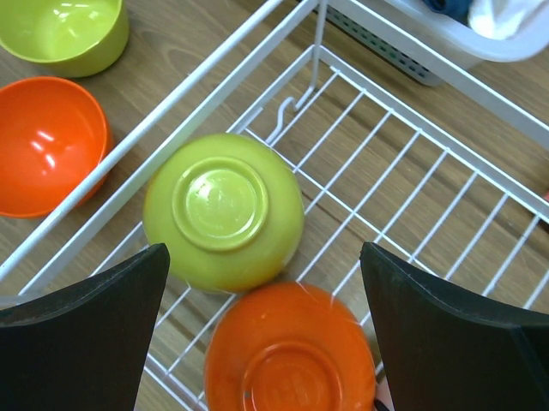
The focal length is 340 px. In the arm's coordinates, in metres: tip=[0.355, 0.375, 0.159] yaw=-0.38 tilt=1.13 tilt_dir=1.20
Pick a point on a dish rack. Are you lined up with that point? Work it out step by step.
Dish rack: pixel (455, 171)
Spot straight below the gripper: (267, 262)
Error right in the image: about 0.163 m
Error up in the image: about 0.087 m
Image right, in the arm's axes = (cos(yaw), sin(yaw)) = (cos(-0.38), sin(-0.38)) = (0.929, -0.371)
Image up, in the arm's axes = (-sin(yaw), cos(yaw)) = (0.371, 0.929)
Move = error right * image right + error up * image up = 0.163 * (0.929, -0.371) + 0.087 * (0.371, 0.929) = (0.184, 0.020) m
Target = tip + move = (0.355, 0.375) + (0.184, 0.020) = (0.539, 0.395) m
Length of the move = sqrt(0.184^2 + 0.020^2) = 0.185 m
Lined up (within 0.02 m)? 0.185 >= 0.02, so no
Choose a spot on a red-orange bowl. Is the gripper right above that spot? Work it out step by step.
Red-orange bowl: pixel (56, 137)
Spot straight below the gripper: (267, 262)
Error right in the image: about -0.181 m
Error up in the image: about 0.113 m
Image right, in the arm's axes = (cos(yaw), sin(yaw)) = (cos(-0.38), sin(-0.38)) = (0.929, -0.371)
Image up, in the arm's axes = (-sin(yaw), cos(yaw)) = (0.371, 0.929)
Move = error right * image right + error up * image up = -0.181 * (0.929, -0.371) + 0.113 * (0.371, 0.929) = (-0.126, 0.172) m
Target = tip + move = (0.355, 0.375) + (-0.126, 0.172) = (0.229, 0.547) m
Length of the move = sqrt((-0.126)^2 + 0.172^2) = 0.213 m
Lined up (within 0.02 m)? 0.213 >= 0.02, so no
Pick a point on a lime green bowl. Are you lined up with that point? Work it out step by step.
Lime green bowl: pixel (224, 205)
Spot straight below the gripper: (267, 262)
Error right in the image: about -0.022 m
Error up in the image: about 0.029 m
Image right, in the arm's axes = (cos(yaw), sin(yaw)) = (cos(-0.38), sin(-0.38)) = (0.929, -0.371)
Image up, in the arm's axes = (-sin(yaw), cos(yaw)) = (0.371, 0.929)
Move = error right * image right + error up * image up = -0.022 * (0.929, -0.371) + 0.029 * (0.371, 0.929) = (-0.010, 0.035) m
Target = tip + move = (0.355, 0.375) + (-0.010, 0.035) = (0.345, 0.410) m
Length of the move = sqrt((-0.010)^2 + 0.035^2) = 0.036 m
Lined up (within 0.02 m)? 0.036 >= 0.02, so no
